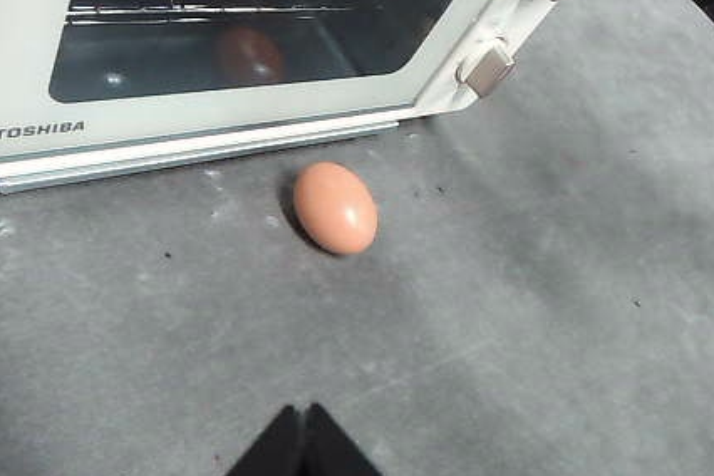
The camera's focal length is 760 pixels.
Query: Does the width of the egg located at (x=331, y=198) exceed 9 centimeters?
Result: No
